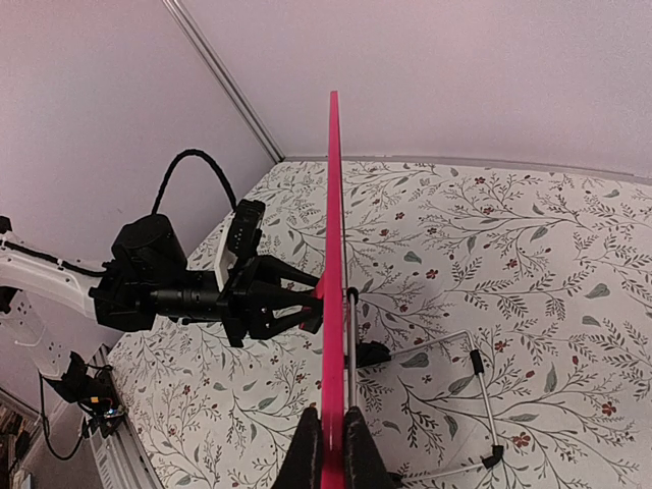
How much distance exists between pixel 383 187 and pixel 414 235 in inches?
6.02

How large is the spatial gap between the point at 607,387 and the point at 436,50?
1.639 ft

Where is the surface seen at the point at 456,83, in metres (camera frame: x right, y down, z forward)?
(0.205, -0.254, 0.485)

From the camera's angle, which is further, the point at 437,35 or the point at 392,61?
the point at 392,61

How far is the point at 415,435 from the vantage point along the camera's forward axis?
308mm

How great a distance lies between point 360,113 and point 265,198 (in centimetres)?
31.6

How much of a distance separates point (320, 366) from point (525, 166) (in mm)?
436

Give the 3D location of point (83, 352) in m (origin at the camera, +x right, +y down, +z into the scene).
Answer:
(-0.646, 0.289, 0.726)

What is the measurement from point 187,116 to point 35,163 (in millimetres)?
413

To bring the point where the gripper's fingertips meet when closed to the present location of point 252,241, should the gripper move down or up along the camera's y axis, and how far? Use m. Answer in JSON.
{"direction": "up", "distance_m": 0.053}

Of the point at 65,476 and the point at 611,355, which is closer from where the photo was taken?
the point at 611,355

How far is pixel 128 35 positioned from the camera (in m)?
0.66

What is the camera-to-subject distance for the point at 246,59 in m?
0.75

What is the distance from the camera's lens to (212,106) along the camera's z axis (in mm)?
864

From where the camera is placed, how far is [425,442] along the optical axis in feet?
0.98

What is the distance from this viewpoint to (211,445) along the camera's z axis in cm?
40.6

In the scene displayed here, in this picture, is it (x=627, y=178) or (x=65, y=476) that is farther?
(x=65, y=476)

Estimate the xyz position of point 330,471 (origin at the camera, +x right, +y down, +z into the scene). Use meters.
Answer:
(0.001, 0.059, 0.077)

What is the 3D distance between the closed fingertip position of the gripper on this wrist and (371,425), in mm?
288

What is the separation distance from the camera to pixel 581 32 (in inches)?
11.64

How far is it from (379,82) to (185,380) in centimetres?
62.6

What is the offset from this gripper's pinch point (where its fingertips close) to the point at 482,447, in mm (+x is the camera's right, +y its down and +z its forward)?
(144, 140, 173)

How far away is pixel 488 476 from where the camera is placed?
0.799 feet

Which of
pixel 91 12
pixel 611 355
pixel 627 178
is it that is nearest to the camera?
pixel 611 355

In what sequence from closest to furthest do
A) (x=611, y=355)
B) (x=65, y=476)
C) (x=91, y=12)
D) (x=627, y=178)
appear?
(x=611, y=355)
(x=627, y=178)
(x=65, y=476)
(x=91, y=12)

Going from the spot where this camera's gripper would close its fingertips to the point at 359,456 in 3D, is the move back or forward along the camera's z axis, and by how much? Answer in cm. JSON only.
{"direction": "back", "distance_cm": 2.7}

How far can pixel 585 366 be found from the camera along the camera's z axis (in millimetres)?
262
